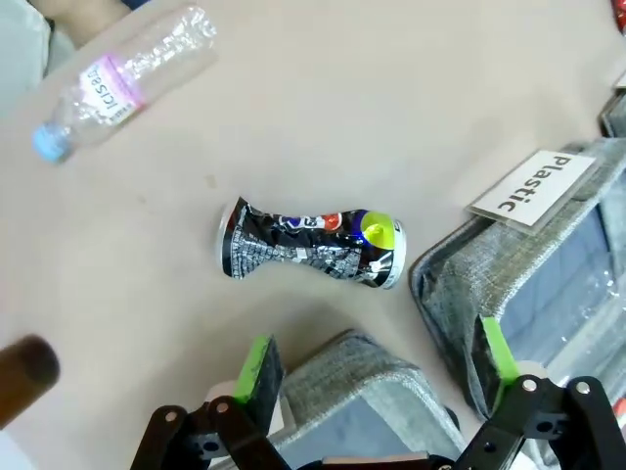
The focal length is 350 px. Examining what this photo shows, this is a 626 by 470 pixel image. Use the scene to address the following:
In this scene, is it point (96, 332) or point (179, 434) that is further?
point (96, 332)

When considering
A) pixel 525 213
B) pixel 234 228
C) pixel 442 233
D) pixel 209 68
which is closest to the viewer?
pixel 234 228

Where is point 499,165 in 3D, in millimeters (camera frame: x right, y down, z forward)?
(179, -71, 305)

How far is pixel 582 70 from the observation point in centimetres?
31.9

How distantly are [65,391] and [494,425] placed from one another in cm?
35.3

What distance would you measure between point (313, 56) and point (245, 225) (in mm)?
164

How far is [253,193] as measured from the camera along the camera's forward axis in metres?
0.276

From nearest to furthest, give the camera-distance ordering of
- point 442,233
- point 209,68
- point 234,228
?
1. point 234,228
2. point 209,68
3. point 442,233

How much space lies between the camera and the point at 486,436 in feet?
0.228

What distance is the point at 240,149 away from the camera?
0.273 meters

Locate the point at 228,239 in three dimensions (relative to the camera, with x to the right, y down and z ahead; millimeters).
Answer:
(-53, -1, 218)

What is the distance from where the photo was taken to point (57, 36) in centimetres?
24.7

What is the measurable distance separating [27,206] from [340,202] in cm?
28.6

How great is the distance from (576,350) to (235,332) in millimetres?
370

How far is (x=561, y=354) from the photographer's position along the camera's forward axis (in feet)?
1.031

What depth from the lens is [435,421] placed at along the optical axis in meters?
0.217

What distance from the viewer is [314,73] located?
27.8cm

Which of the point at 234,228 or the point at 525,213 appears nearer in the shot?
the point at 234,228

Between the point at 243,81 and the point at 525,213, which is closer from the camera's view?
the point at 525,213

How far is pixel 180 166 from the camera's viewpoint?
268 mm

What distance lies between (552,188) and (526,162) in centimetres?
7.4

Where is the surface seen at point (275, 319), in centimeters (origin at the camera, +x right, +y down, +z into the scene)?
(-3.1, 6.4, 28.3)

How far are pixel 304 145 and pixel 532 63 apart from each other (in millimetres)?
280
